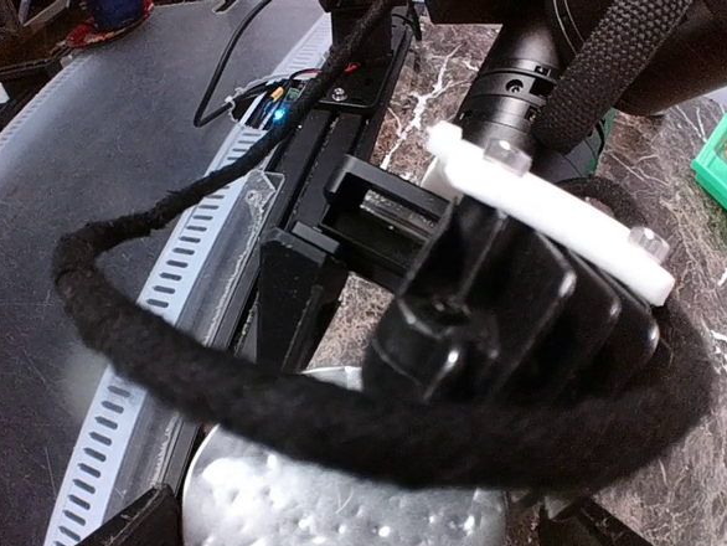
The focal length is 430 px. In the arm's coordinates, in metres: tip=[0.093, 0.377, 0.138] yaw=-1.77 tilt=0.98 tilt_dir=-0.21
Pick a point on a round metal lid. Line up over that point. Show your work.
Round metal lid: at (277, 524)
Where the gripper would land: (362, 514)
Gap right in the picture ≈ -0.021 m
Gap up in the picture ≈ -0.003 m
Picture right, in the arm's axes = (cos(yaw), sin(yaw)) = (cos(-1.77), sin(-1.77)) = (-0.198, -0.980)
Picture up, in the arm's axes = (-sin(yaw), cos(yaw)) = (0.980, -0.198)
Move = gap right · picture right + gap up · picture up = -0.021 · (-0.198, -0.980) + (-0.003) · (0.980, -0.198) = (0.001, 0.021) m
New position = tip + move = (0.093, 0.377) + (0.001, 0.021) = (0.094, 0.398) m
Length of the move = √(0.001² + 0.021²) = 0.021 m
Lined up before moving (within 0.02 m)? 0.021 ≥ 0.02, so no
